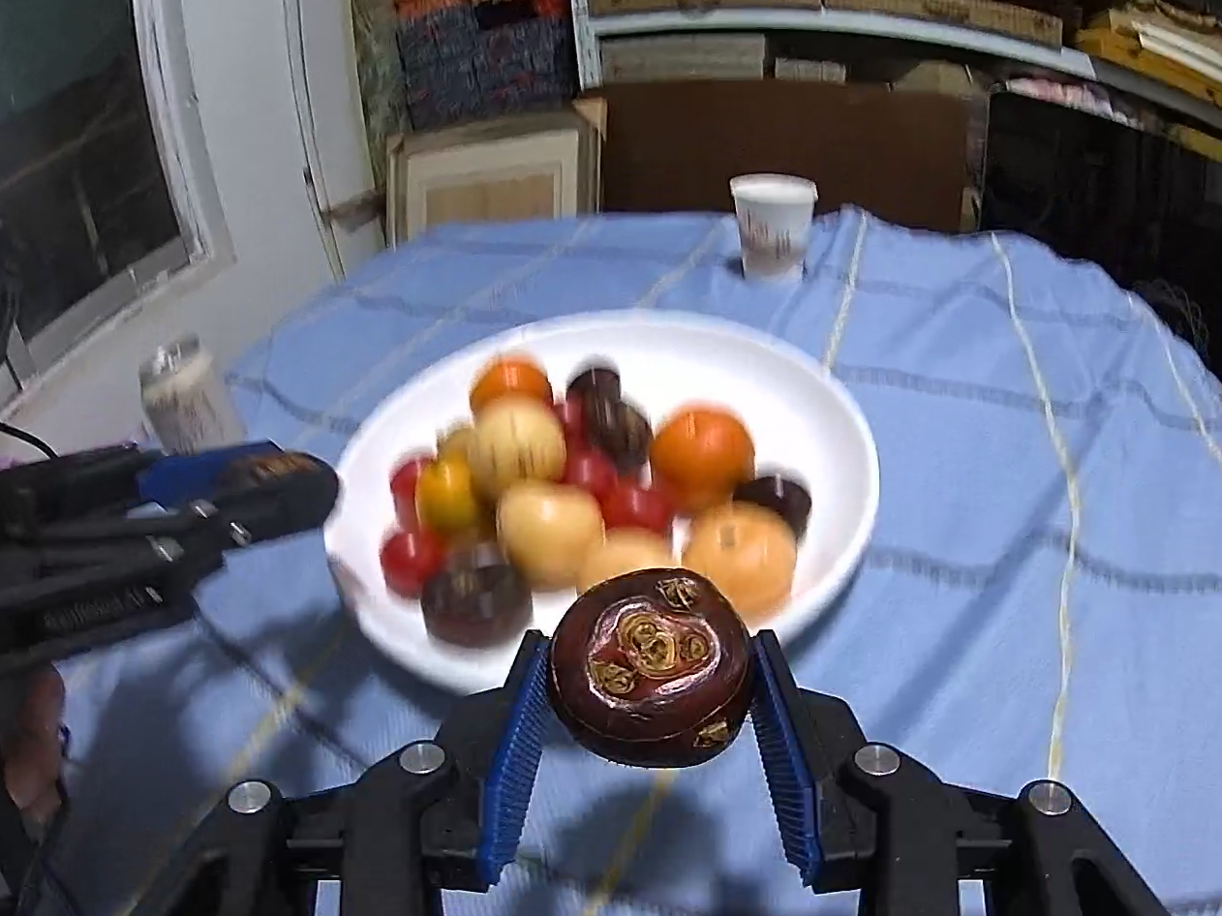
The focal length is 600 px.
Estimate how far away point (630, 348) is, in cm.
35.4
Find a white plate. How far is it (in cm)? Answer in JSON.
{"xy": [802, 415], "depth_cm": 29.5}
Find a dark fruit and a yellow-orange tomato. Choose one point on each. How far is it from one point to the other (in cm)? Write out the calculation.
Dark fruit: at (646, 682), depth ≈ 10.7 cm
Yellow-orange tomato: at (699, 454), depth ≈ 24.8 cm
Difference in the image plane ≈ 5.6 cm
Depth difference = 24.8 - 10.7 = 14.1 cm
Distance = sqrt(difference in the image plane^2 + depth difference^2) = sqrt(5.6^2 + 14.1^2) = 15.2 cm
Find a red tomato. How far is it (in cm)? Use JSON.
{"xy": [414, 555], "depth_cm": 22.8}
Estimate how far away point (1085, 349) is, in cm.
38.3
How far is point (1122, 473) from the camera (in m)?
0.264
